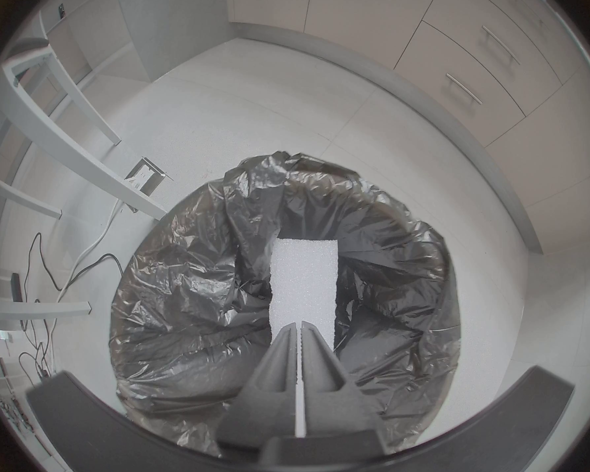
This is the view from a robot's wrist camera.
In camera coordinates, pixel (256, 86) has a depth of 0.44 m.
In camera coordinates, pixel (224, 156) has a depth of 0.36 m.
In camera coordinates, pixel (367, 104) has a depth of 0.47 m.
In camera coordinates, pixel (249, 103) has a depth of 0.41 m.
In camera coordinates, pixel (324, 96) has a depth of 0.46 m.
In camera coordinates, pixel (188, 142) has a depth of 0.36 m.
